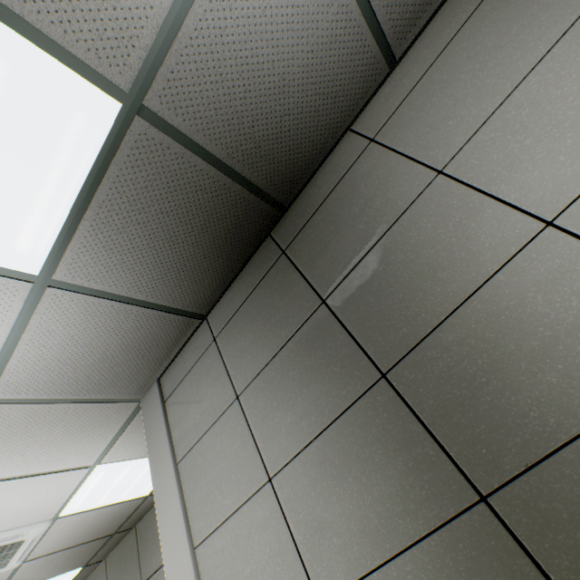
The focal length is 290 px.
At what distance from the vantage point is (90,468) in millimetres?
2809

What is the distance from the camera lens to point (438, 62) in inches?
58.4

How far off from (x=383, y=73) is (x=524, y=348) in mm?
1582

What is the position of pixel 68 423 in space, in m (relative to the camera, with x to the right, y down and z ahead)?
(-1.72, 1.04, 2.26)

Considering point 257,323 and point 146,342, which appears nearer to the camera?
point 257,323

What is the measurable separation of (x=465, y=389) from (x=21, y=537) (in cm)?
435

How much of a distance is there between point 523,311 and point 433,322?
288mm

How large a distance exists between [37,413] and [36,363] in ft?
1.76

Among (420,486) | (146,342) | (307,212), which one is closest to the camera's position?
(420,486)

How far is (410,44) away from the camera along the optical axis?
5.29 ft

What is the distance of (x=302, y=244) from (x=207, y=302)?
2.78 feet

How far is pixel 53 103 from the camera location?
1110mm

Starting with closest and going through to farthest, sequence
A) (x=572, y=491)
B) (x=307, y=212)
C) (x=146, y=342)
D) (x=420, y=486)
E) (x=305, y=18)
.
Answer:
1. (x=572, y=491)
2. (x=420, y=486)
3. (x=305, y=18)
4. (x=307, y=212)
5. (x=146, y=342)

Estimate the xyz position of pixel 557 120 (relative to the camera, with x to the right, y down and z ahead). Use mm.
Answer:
(994, -631, 1076)

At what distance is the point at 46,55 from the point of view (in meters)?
1.03

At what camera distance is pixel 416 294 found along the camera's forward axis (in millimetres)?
1243

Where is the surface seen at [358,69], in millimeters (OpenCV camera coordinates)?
(367, -1182, 1554)

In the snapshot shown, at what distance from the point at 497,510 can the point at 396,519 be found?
0.34 metres

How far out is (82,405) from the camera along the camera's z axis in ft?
7.22

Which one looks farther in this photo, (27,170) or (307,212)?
(307,212)

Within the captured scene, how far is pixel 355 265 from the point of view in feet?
4.86

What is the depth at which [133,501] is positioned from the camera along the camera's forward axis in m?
3.70
